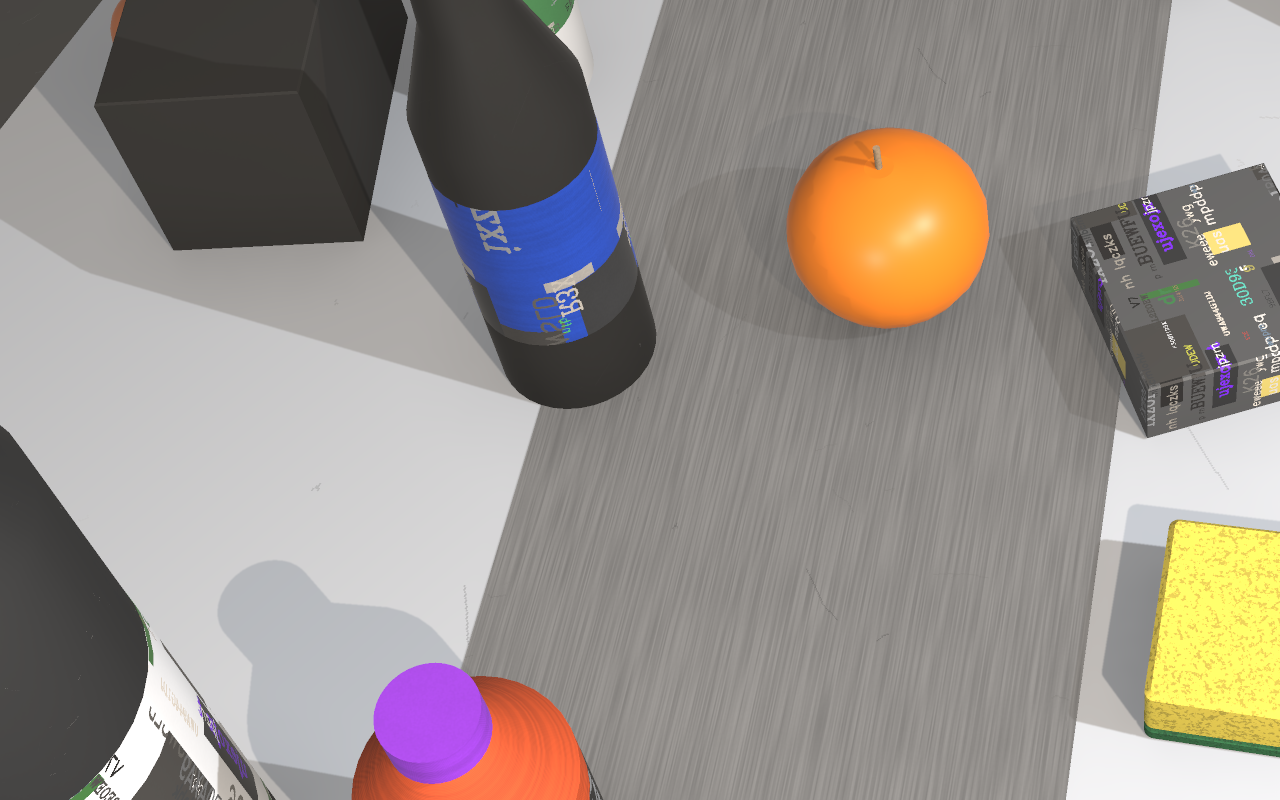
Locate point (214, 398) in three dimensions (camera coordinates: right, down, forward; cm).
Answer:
(-16.5, -0.1, 85.5)

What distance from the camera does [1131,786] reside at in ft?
2.288

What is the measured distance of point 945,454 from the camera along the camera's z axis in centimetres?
78.0

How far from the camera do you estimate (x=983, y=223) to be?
0.784 m

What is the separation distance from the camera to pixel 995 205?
0.841 m

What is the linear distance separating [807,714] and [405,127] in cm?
32.6

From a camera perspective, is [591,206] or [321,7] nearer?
[591,206]

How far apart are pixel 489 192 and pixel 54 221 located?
0.929 feet

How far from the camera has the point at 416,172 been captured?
90.5 centimetres

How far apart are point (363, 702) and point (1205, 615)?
0.285 meters

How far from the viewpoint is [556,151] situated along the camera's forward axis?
2.351ft

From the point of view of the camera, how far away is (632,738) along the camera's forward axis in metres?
0.738

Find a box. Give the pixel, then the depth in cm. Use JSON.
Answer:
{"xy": [253, 115], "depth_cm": 83.0}

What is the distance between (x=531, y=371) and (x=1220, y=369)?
24.3 centimetres

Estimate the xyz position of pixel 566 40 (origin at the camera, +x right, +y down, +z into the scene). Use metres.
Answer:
(-0.030, -0.144, 0.888)

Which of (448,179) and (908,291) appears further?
(908,291)

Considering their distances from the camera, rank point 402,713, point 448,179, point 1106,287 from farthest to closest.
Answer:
point 1106,287 > point 448,179 > point 402,713

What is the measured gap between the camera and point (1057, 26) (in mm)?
888
